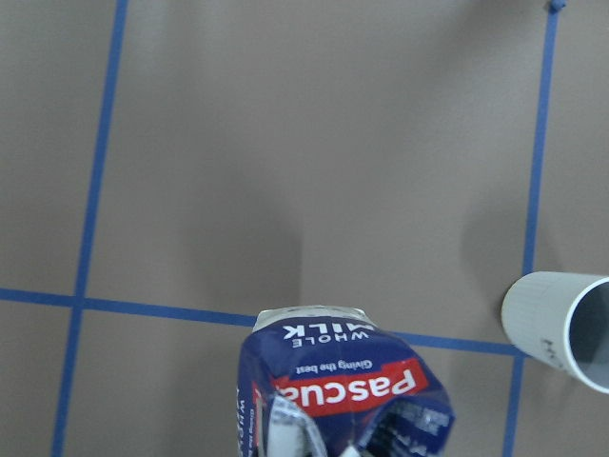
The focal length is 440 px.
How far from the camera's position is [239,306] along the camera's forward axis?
1.293ft

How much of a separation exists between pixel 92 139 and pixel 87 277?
0.12m

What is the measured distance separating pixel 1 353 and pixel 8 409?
0.05m

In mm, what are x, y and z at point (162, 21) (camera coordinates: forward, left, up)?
(395, 128, 188)

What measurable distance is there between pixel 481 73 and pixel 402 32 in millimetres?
83

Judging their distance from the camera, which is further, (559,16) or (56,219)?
(559,16)

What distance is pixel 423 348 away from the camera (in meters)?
0.40

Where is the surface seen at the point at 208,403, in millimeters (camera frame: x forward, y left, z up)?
(390, 85, -151)

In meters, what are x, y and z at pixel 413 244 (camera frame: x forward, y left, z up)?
(0.406, -0.099, -0.012)

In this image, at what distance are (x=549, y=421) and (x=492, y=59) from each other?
342mm

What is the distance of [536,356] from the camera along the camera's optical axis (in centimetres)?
36.7

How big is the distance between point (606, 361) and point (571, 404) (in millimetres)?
81

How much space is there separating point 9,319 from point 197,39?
0.969ft

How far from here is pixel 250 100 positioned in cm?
39.9

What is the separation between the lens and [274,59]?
401 mm

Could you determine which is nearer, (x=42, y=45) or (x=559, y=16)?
(x=42, y=45)

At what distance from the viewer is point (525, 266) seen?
0.41 m

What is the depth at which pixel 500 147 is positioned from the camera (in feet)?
1.36

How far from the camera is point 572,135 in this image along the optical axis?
419 millimetres

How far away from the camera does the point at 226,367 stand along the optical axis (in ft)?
1.29
